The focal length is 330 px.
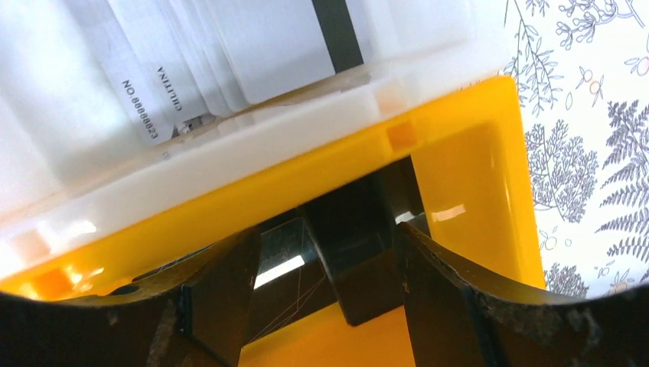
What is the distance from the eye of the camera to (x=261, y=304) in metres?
0.18

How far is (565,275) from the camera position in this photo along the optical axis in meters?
0.22

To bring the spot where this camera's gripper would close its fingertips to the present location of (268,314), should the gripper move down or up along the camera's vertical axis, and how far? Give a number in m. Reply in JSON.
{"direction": "down", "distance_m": 0.051}

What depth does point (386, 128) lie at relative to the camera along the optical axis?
81 millimetres

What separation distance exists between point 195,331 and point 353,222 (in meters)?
0.09

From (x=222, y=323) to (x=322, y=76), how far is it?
9.4cm

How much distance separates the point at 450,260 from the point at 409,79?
5.2cm

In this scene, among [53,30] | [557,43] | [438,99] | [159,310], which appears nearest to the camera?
[159,310]

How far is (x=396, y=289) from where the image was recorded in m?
0.18

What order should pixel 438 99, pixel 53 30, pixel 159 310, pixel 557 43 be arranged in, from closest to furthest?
pixel 159 310 → pixel 438 99 → pixel 53 30 → pixel 557 43

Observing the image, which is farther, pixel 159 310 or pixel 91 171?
pixel 91 171

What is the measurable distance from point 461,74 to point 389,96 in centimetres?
2.1

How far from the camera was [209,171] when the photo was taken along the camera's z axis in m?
0.08

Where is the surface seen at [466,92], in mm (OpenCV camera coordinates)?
(35, -24, 84)

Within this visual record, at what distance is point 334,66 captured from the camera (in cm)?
13.0

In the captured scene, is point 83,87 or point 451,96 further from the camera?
point 83,87

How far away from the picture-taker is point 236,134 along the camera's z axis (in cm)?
7.7

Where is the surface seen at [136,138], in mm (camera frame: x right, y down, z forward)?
(-82, -21, 141)

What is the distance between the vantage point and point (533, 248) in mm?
103

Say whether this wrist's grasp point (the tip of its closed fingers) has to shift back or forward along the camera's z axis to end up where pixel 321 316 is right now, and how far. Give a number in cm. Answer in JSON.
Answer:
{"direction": "forward", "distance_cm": 3.5}

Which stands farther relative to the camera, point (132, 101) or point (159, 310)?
point (132, 101)

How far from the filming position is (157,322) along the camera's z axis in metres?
0.06

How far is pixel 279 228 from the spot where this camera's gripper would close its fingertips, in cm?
2.9

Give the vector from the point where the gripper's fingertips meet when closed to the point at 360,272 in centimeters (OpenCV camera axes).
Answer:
(1.7, 2.5, 1.9)

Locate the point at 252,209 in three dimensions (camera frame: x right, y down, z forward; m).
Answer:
(-0.018, 0.005, 0.080)

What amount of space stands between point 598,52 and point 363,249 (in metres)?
0.17
